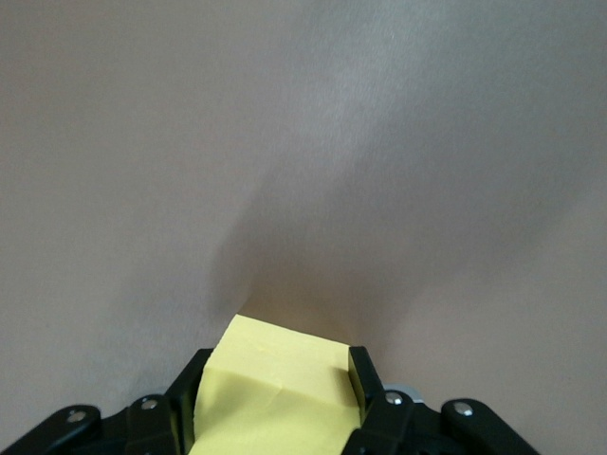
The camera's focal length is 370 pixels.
Q1. I want to know how far the point at 365,261 is from the point at 210,406. Report lengths in centimeters.
A1. approximately 9.5 centimetres

Q2. Tell me how much more distant the point at 463,267 is than the yellow block at 275,397. Report lengths in centimeters.
A2. approximately 5.6 centimetres

Q3. Relative to the camera, is the point at 210,406 nearer than the point at 574,269?
A3. yes

Q4. How far from the yellow block at 275,397 is the point at 152,151 in centimeters?
A4. approximately 12.7 centimetres

Q5. Let me know the depth of the point at 513,166. Report lengths in centimeters.
A5. approximately 17.7 centimetres

